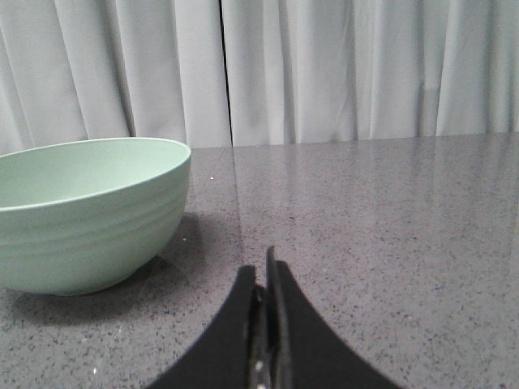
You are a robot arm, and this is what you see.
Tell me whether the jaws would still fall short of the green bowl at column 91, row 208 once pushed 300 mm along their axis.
no
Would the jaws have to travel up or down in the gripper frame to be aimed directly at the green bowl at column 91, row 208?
down
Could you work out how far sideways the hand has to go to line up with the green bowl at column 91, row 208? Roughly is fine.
left: 109 mm
